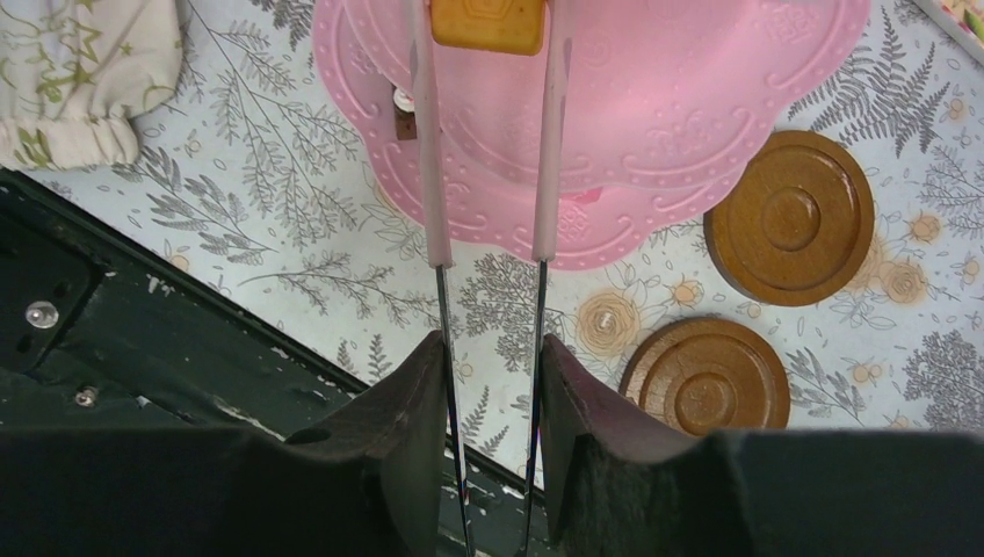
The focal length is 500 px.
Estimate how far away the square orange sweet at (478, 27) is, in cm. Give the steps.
Actual span ≈ 3.5 cm
Edge pixels: (431, 27), (543, 27)
Span in pixels = 543 - 431 = 112 px
Depth = focal length * actual span / span in pixels = 500 * 3.5 / 112 = 15.6 cm
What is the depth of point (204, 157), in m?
0.28
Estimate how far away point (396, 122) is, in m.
0.28
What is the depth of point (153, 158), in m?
0.28
